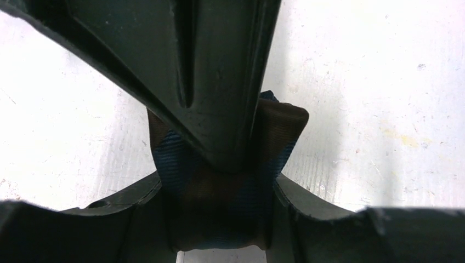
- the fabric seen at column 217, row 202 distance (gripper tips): 5.5 cm
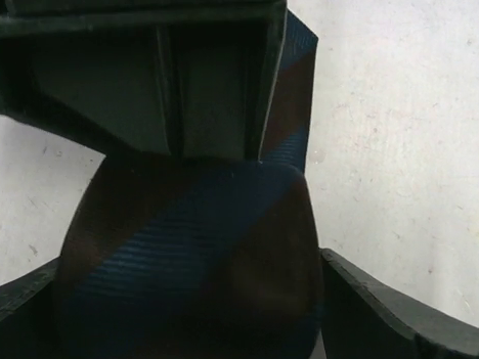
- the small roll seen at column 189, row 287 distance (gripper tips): 5.5 cm
